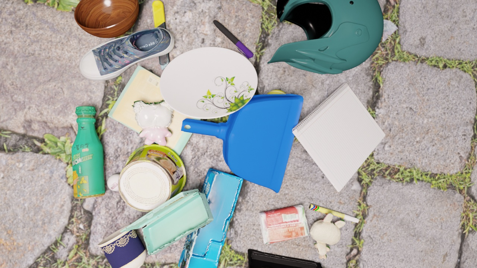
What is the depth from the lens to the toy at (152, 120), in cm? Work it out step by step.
Edge pixels: (162, 100), (162, 145)
Physical span parallel to the image plane ≈ 10.4 cm
Span in pixels = 145 − 100 = 45 px
Focal length ≈ 340 px
Depth = focal length × physical span ÷ span in pixels = 340 × 10.4 ÷ 45 = 78.6 cm
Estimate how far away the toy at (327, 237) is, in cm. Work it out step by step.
Edge pixels: (345, 222), (319, 257)
Physical span parallel to the image plane ≈ 10.8 cm
Span in pixels = √((345 − 319)² + (257 − 222)²) = 44 px
Depth = focal length × physical span ÷ span in pixels = 340 × 10.8 ÷ 44 = 83.5 cm
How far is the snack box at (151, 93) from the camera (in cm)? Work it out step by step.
Edge pixels: (121, 92), (192, 134)
Physical span parallel to the image plane ≈ 19.8 cm
Span in pixels = √((192 − 121)² + (134 − 92)²) = 82 px
Depth = focal length × physical span ÷ span in pixels = 340 × 19.8 ÷ 82 = 82.1 cm
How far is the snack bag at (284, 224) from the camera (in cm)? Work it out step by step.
Edge pixels: (261, 228), (306, 219)
Physical span parallel to the image plane ≈ 11.5 cm
Span in pixels = √((306 − 261)² + (228 − 219)²) = 46 px
Depth = focal length × physical span ÷ span in pixels = 340 × 11.5 ÷ 46 = 85.0 cm
